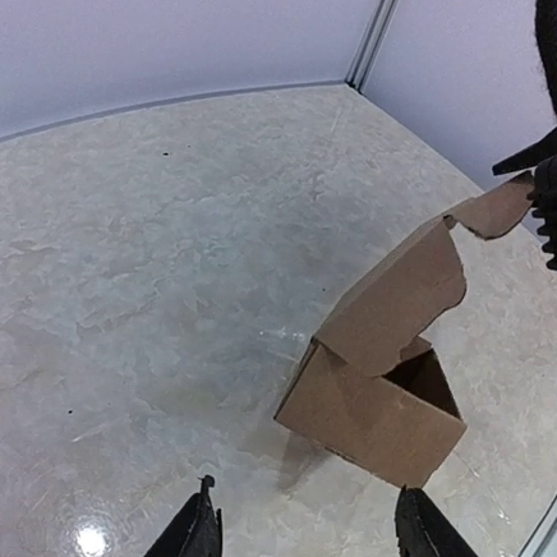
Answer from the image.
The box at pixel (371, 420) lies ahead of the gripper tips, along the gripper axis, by 11 cm.
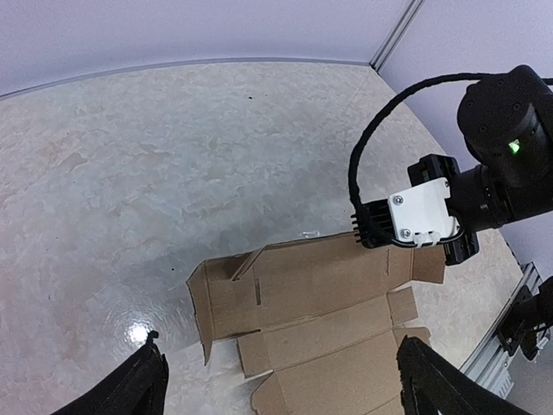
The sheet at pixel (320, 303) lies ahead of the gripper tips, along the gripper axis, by 20 cm.
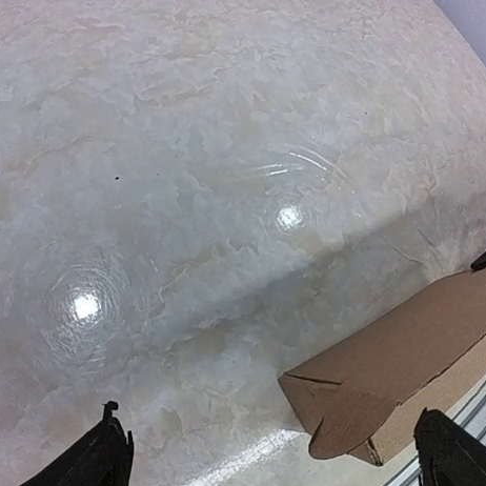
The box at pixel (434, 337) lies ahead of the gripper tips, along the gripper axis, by 9 cm.
